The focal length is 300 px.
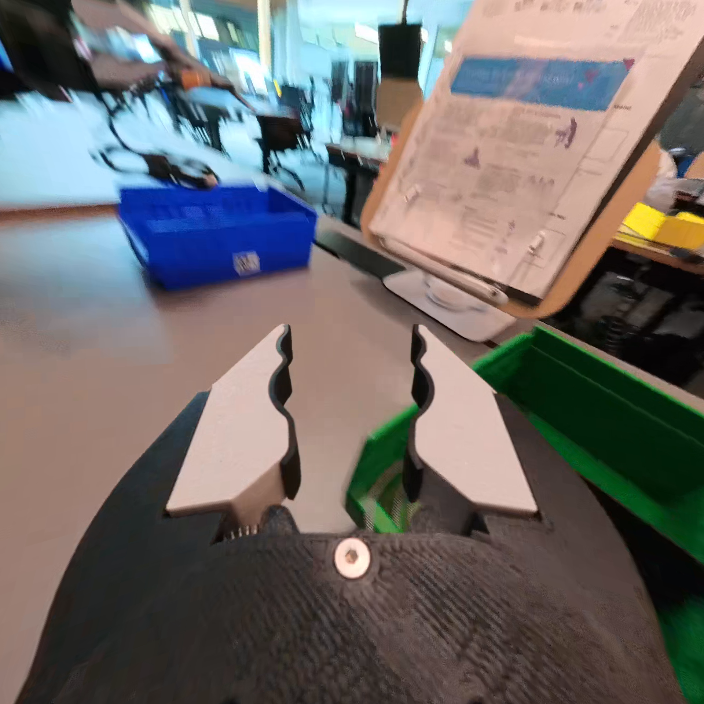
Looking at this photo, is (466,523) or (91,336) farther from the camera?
(91,336)

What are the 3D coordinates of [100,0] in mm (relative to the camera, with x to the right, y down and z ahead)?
(-246, -344, 289)

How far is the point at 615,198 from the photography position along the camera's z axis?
345 millimetres

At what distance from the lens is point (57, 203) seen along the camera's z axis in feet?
1.96

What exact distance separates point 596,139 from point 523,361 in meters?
0.28

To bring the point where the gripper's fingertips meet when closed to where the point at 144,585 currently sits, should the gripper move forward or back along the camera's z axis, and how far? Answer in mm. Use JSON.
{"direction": "back", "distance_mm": 103}

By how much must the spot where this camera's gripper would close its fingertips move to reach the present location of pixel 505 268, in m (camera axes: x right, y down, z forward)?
(0.207, -0.099, 0.247)

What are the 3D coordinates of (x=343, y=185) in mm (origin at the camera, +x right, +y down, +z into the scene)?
(-128, -2375, 4209)

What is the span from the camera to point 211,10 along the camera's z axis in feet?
15.40

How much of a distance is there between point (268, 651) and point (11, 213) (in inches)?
34.69

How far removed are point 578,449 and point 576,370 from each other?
95 millimetres

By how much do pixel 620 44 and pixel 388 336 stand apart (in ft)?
1.44

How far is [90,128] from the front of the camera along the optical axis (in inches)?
45.90

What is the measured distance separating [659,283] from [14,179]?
213.8 cm

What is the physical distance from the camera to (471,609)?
4.4 cm

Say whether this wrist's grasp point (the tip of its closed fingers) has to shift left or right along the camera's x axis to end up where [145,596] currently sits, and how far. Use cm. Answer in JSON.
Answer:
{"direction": "left", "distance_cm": 3.2}

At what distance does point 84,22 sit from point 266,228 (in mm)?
264

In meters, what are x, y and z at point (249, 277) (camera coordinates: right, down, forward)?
(-0.186, -0.137, 0.539)

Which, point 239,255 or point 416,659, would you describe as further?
point 239,255

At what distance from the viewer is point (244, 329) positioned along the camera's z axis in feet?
1.40

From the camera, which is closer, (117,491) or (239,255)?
(117,491)

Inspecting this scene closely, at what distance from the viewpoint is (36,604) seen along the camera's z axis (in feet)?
0.62

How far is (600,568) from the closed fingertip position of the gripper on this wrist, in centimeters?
12.2

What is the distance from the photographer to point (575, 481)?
6.6 cm

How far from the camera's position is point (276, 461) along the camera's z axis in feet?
0.23

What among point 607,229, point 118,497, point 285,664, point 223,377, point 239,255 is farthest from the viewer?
point 239,255

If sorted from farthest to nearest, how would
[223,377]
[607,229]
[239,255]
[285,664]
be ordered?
[239,255] → [607,229] → [223,377] → [285,664]
